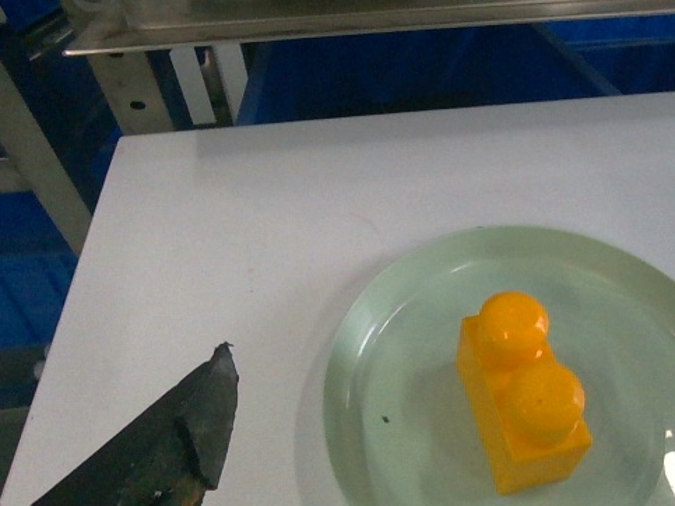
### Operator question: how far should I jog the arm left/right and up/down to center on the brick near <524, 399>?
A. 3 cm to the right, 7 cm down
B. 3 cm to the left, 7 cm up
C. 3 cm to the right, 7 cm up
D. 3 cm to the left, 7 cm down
A. 3 cm to the right, 7 cm down

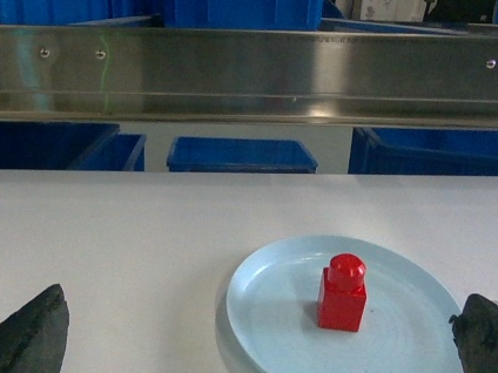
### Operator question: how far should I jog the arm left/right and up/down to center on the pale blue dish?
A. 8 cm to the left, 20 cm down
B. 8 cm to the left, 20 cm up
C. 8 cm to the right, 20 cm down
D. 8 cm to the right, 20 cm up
C. 8 cm to the right, 20 cm down

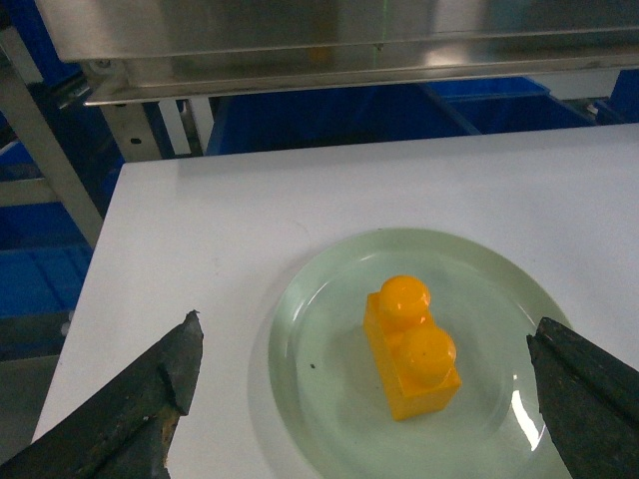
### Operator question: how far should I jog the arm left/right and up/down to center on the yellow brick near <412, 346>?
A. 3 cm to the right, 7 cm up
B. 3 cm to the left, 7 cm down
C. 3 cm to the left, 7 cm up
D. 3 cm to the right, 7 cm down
D. 3 cm to the right, 7 cm down

